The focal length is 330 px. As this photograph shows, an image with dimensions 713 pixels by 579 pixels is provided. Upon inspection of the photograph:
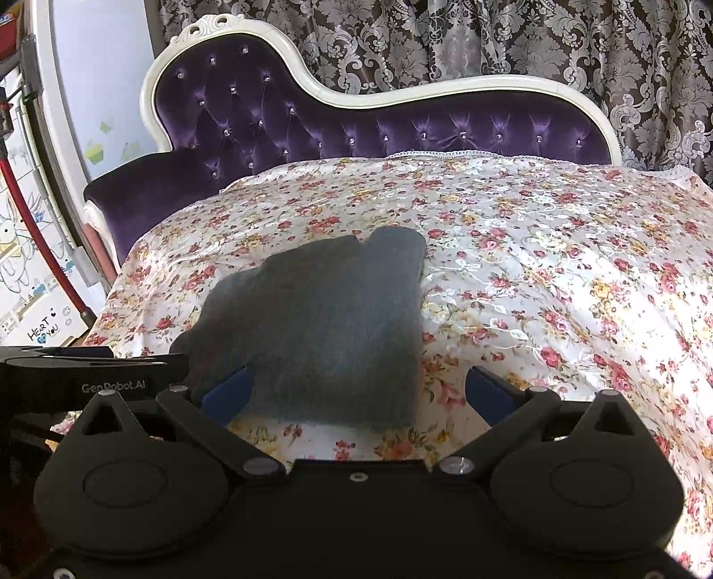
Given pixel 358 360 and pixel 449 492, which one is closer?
pixel 449 492

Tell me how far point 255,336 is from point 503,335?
0.21 meters

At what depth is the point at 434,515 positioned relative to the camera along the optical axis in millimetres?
45

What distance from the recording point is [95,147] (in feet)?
2.28

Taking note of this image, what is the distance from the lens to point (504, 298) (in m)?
0.32

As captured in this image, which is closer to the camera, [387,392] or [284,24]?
[387,392]

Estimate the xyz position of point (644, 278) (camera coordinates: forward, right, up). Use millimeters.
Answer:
(295, 344, 18)

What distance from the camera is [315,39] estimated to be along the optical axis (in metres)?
0.73

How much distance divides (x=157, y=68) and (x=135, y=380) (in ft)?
3.31

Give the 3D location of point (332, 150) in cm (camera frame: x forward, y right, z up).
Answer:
(84.5, -7.8, 38.8)

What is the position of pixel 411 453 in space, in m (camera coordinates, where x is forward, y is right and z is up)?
(0.202, 0.033, -0.107)

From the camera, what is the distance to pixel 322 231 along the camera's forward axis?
495mm

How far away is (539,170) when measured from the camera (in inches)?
22.83

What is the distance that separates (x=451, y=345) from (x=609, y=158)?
724 mm

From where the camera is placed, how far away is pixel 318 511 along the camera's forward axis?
46 millimetres

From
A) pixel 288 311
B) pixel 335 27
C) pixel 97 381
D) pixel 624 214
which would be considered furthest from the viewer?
pixel 335 27

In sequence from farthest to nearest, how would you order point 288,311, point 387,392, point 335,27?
1. point 335,27
2. point 288,311
3. point 387,392

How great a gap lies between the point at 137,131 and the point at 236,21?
46.5 centimetres

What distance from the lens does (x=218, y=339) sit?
25.7 centimetres

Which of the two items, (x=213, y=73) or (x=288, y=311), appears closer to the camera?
(x=288, y=311)

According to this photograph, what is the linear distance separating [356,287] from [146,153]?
995 mm

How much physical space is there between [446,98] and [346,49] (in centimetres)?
29.6

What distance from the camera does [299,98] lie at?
0.80 metres
